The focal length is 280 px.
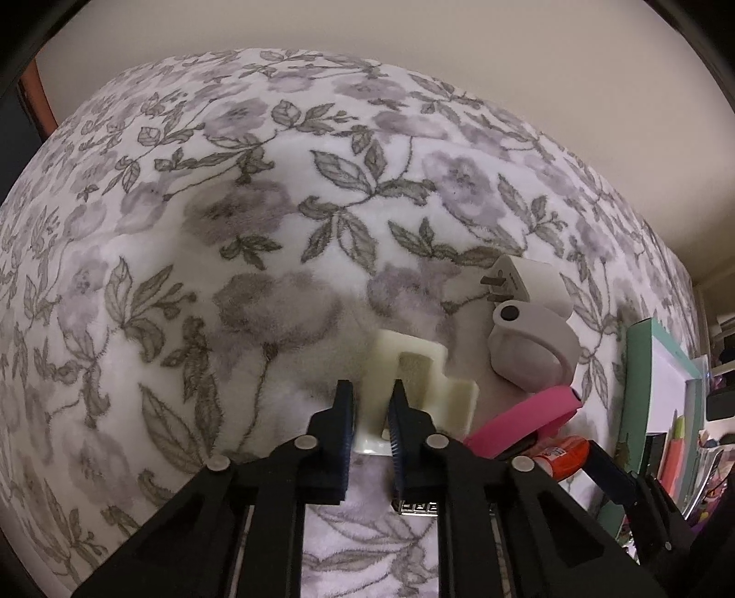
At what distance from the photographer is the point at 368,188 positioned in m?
0.17

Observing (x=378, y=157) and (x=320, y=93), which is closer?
(x=378, y=157)

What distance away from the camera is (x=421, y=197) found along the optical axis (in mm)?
178

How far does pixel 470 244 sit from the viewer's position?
0.17m

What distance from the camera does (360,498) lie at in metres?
0.12

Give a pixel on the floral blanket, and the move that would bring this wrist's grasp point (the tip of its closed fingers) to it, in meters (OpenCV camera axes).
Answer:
[230,230], offset (-0.082, -0.086, 0.021)

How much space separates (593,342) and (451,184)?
0.17m

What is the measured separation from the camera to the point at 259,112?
19.0 centimetres

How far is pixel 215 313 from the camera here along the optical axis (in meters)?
0.14

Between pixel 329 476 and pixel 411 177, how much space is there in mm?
188

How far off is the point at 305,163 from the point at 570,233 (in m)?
0.23

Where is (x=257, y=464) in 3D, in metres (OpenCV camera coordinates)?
(-0.032, 0.043, 0.070)

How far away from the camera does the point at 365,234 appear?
16.2 cm

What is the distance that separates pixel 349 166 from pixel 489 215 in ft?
0.35

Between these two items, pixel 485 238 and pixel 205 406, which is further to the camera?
pixel 485 238

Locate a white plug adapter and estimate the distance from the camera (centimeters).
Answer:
[524,281], 13.4 centimeters

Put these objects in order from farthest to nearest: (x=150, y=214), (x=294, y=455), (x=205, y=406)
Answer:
(x=150, y=214) > (x=205, y=406) > (x=294, y=455)

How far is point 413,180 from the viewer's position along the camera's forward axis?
0.18 m

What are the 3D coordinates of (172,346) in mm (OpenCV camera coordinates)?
(-105, 16, 126)
